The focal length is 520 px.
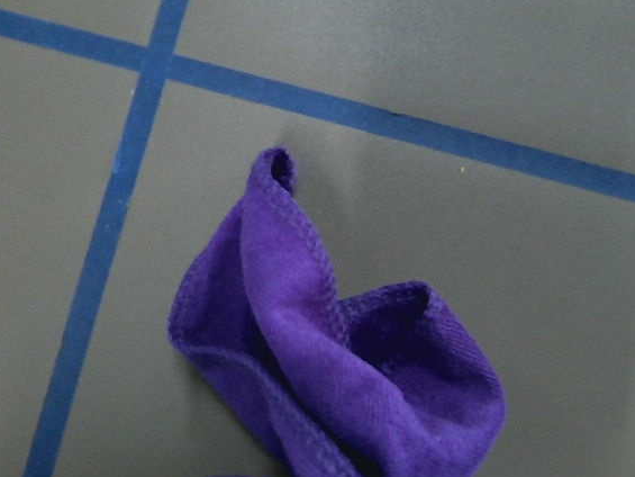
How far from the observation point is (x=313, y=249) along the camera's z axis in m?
0.148

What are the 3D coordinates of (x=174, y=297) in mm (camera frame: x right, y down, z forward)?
(-53, 22, 194)

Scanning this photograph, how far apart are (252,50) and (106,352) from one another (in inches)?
4.92

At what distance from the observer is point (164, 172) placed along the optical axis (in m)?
0.197

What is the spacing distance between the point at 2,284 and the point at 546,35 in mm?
225

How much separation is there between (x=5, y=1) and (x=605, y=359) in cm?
26.4

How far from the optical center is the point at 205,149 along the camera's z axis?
0.197 meters

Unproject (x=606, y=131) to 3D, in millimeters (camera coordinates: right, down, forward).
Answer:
(110, -41, 196)

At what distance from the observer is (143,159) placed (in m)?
0.197

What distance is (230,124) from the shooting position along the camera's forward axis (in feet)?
0.648

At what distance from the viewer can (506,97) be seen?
0.197 meters

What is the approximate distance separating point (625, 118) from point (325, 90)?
0.116 meters

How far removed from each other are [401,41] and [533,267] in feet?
0.326

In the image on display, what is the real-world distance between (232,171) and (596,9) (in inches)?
6.06

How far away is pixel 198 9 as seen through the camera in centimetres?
20.1

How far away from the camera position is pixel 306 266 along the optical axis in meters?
0.146

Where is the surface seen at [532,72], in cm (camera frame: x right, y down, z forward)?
(8.2, -6.4, 19.8)

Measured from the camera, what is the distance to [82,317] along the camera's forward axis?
19.3 centimetres
